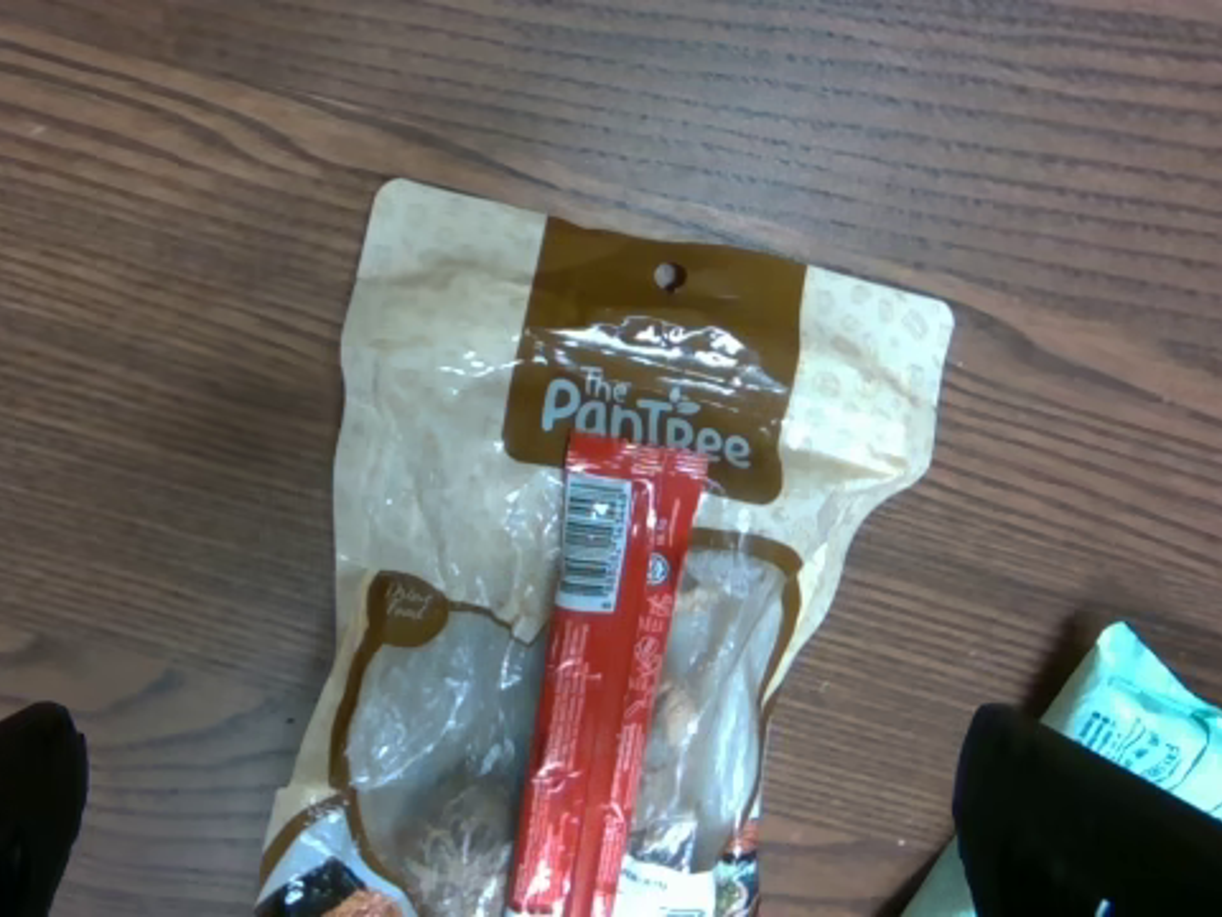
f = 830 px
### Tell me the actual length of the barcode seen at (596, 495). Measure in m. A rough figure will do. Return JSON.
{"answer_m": 0.03}

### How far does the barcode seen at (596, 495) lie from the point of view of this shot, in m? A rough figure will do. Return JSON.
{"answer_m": 0.20}

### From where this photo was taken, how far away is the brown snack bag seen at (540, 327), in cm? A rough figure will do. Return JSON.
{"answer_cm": 20}

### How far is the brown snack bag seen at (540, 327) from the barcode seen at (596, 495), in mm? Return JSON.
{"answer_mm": 43}

